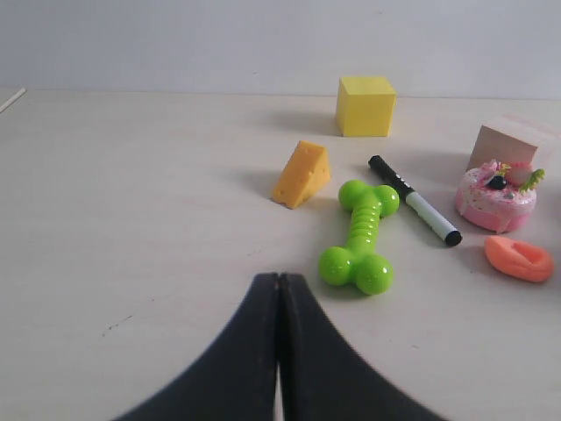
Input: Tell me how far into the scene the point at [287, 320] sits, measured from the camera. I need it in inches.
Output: 3.6in
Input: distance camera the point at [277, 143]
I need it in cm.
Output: 55.5cm
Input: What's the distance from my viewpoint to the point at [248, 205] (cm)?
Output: 44.1cm
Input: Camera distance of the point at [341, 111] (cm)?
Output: 57.5cm
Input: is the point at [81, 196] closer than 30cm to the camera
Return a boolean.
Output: false
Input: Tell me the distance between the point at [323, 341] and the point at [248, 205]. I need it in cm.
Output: 36.1cm
